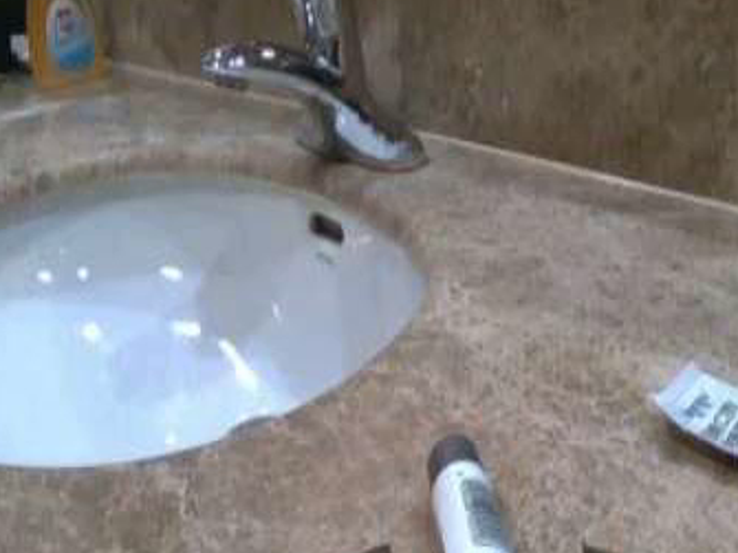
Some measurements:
Roughly how far is the point at x=373, y=272 from the point at x=64, y=172 in the actual scene in millimeters? Roughly is fine. Leave out the unit. Answer: 319
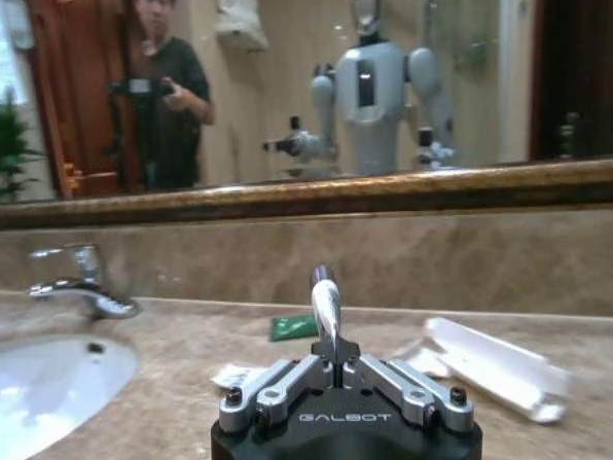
Roughly how far is the point at x=262, y=81 from the point at x=218, y=289 in the actual scene in millimeters? Roughly is fine. Leave out the unit. Answer: 1929
